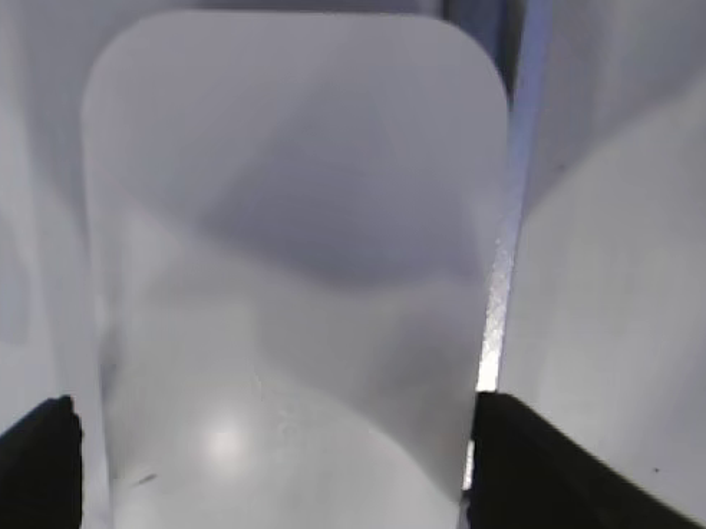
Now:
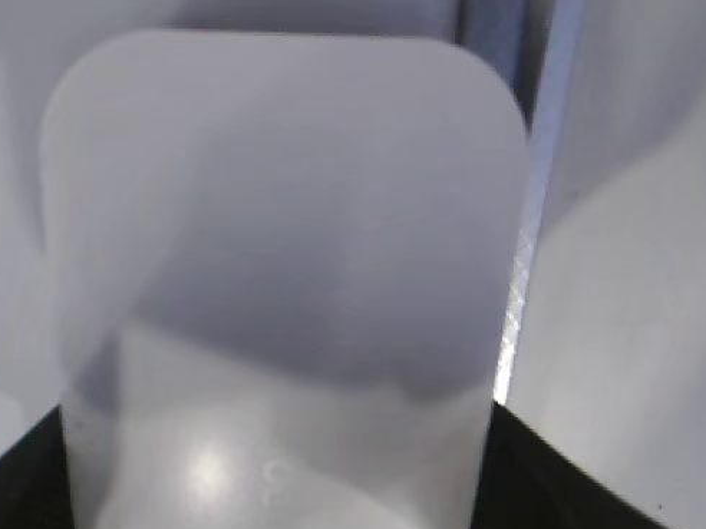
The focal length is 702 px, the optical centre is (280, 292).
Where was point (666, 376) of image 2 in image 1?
[653, 348]
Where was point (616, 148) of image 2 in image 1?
[594, 124]
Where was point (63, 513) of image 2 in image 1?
on the gripper
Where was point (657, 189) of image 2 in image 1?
[635, 164]
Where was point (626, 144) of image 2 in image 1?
[603, 120]
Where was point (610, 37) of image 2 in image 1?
[583, 19]
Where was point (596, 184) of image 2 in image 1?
[576, 159]
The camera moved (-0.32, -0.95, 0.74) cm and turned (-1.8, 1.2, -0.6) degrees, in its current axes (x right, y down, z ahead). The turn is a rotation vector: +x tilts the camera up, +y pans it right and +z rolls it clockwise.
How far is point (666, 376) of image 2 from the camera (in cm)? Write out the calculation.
Same point in image 1: (653, 348)
Lens distortion: small
With the camera's turn undone = (653, 348) rotated by (1.8, -1.2, 0.6) degrees = (633, 329)
Parallax in y = 329 - 376 = -47 px
Pixels from centre = 329 - 292 = 37 px
Depth = (focal length × move down - pixels from centre × move ahead) / parallax = (702 × (-0.95) - 37 × 0.74) / (-47) = (-666.9 - 27.38) / (-47) = -694.28 / (-47) = 14.8 cm
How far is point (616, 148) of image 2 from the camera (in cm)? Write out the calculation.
Same point in image 1: (594, 124)
Lens distortion: small
With the camera's turn undone = (594, 124) rotated by (1.8, -1.2, 0.6) degrees = (581, 105)
Parallax in y = 105 - 148 = -43 px
Pixels from centre = 105 - 292 = -187 px
Depth = (focal length × move down - pixels from centre × move ahead) / parallax = (702 × (-0.95) - (-187) × 0.74) / (-43) = (-666.9 - (-138.38)) / (-43) = -528.52 / (-43) = 12.3 cm
